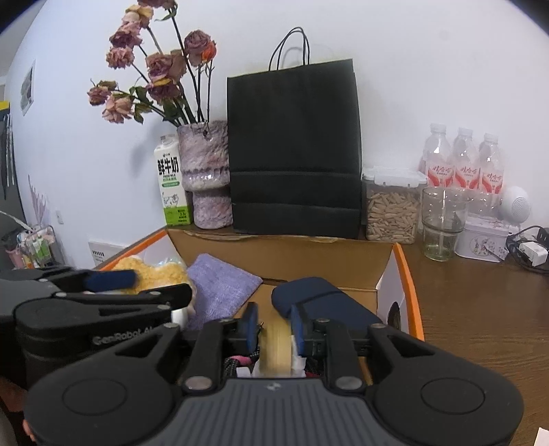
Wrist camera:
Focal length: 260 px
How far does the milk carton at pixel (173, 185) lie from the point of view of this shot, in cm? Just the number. 58.7
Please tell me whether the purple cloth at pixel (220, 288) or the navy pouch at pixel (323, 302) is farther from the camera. purple cloth
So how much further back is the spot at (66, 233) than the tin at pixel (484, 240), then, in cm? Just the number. 84.2
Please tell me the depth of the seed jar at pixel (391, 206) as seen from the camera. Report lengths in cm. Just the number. 40.9
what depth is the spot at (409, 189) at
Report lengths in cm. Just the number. 38.6
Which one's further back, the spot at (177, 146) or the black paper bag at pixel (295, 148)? spot at (177, 146)
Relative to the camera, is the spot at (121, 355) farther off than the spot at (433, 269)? No.
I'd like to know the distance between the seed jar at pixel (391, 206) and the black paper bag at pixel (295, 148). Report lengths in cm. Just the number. 19.9
